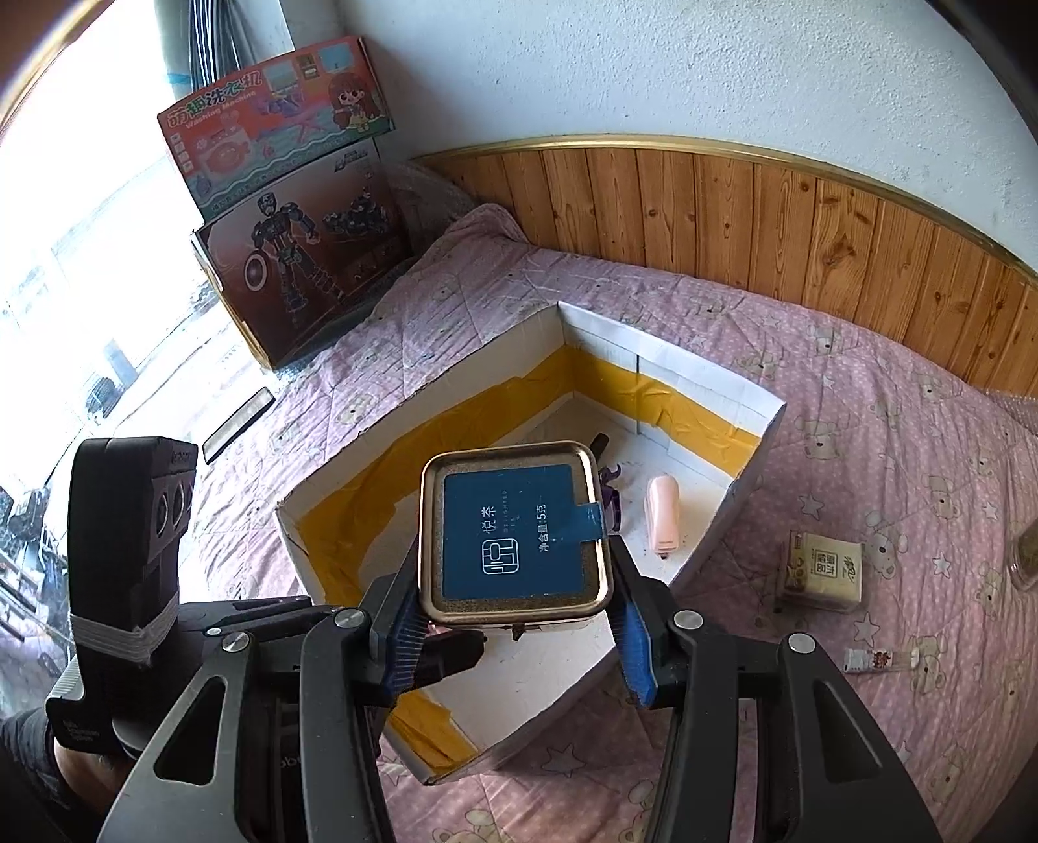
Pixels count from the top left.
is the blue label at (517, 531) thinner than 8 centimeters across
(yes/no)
yes

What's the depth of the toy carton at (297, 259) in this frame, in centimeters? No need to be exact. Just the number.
64

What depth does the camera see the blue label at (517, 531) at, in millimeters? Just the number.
98

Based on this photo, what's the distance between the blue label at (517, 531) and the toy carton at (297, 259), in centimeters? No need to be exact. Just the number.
79

